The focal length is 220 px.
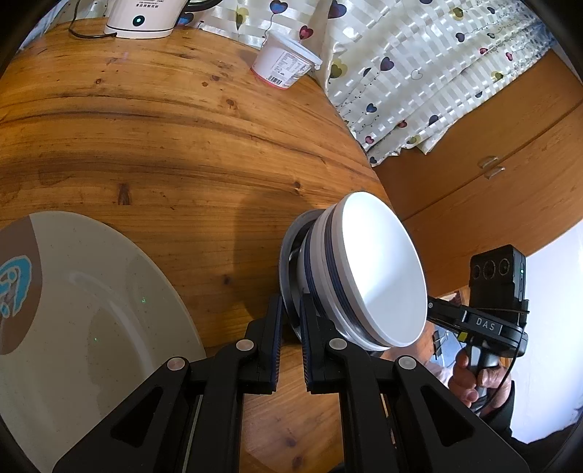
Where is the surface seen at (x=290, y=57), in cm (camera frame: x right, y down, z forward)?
(0.1, -31.2, 27.7)

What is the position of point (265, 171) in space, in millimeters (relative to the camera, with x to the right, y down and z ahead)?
(-25, -74, 219)

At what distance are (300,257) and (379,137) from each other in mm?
972

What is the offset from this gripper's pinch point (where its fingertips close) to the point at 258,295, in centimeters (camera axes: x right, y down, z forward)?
(-2.2, 0.3, 2.8)

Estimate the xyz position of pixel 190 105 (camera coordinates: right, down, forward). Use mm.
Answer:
(-107, -150, 191)

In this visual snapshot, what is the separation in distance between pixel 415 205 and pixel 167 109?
1027 mm

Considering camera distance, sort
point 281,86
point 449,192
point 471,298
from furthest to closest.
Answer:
point 449,192 > point 281,86 > point 471,298

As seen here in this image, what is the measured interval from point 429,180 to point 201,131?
998mm

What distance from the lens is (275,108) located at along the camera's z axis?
0.294 m

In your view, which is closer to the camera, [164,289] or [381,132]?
[164,289]

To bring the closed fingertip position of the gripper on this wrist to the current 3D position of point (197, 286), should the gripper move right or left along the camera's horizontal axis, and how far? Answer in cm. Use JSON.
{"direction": "left", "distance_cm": 5.9}

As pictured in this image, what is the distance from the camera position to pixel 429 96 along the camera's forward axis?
2.056ft

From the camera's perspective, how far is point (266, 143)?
0.241 meters

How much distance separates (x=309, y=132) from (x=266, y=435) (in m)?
0.375

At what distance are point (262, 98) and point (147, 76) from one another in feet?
0.575

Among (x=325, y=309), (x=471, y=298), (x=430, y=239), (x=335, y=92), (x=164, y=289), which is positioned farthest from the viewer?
(x=430, y=239)

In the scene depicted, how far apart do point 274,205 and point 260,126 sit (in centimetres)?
12.0

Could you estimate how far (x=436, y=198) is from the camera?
834 mm

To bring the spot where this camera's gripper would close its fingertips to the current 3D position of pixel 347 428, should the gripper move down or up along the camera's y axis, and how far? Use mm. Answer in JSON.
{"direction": "down", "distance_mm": 18}

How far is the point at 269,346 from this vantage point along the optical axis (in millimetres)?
79

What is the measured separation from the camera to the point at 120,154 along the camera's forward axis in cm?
12.6

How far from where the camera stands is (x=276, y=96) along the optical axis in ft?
1.044

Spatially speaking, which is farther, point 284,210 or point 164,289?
point 284,210

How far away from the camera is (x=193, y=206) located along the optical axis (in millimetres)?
154

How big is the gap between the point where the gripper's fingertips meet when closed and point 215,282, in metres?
0.052

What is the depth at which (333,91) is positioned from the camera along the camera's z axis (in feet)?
2.039

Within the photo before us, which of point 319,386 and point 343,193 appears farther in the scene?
point 343,193
